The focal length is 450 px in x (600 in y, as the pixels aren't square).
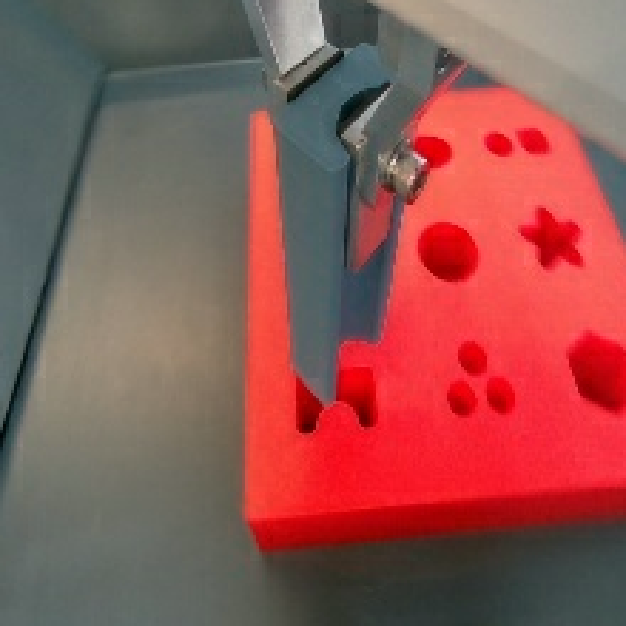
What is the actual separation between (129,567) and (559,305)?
26.5cm

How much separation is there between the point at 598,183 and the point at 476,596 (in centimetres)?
27.1

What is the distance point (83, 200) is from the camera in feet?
1.209

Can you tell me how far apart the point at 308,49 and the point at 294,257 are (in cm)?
4.9

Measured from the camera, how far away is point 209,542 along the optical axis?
0.250 m

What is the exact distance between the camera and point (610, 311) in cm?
24.8

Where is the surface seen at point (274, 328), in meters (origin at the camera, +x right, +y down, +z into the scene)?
(-0.022, 0.007, 0.251)

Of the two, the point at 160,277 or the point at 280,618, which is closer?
the point at 280,618

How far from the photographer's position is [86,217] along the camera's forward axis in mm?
361

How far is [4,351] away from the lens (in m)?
0.292

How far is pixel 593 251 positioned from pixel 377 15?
0.894ft

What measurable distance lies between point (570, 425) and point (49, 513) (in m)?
0.289

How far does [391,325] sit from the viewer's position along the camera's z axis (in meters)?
0.249

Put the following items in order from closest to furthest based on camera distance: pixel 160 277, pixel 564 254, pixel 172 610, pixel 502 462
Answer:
pixel 502 462 → pixel 172 610 → pixel 564 254 → pixel 160 277

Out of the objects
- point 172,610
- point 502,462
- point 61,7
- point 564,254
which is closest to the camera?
point 502,462

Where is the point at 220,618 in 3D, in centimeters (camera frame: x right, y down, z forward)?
(-4.9, 12.1, 23.3)

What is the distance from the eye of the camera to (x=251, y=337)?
0.249m

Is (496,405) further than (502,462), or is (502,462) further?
(496,405)

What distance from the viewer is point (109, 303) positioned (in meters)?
0.323

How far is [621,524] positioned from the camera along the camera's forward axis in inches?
9.69

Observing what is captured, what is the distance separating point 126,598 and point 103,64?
0.382 metres

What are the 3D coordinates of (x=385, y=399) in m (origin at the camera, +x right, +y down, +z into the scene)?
(0.037, 0.034, 0.230)

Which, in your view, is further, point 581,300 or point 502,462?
point 581,300
